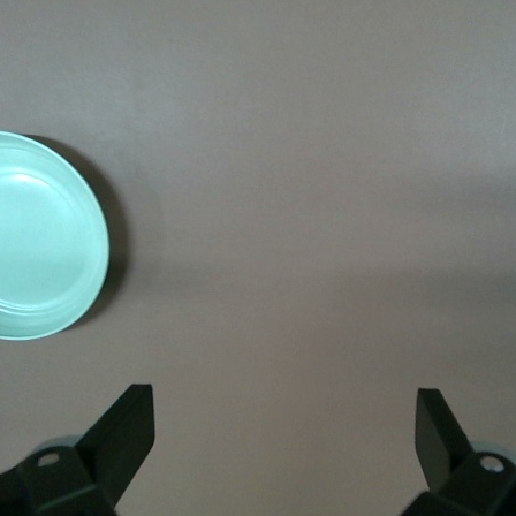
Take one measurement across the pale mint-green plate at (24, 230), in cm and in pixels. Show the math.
True size ≈ 19.3 cm
Edge pixels: (25, 137), (25, 339)
Size in the image = 339 - 137 = 202 px
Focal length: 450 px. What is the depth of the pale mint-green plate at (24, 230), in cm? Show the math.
Depth = focal length * true size / size in the image = 450 * 19.3 / 202 = 43.0 cm
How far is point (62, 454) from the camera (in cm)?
10.6
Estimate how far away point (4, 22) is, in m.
0.396
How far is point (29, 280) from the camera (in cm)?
43.9
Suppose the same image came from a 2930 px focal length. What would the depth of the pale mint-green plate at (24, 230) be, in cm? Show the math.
Depth = focal length * true size / size in the image = 2930 * 19.3 / 202 = 279.9 cm
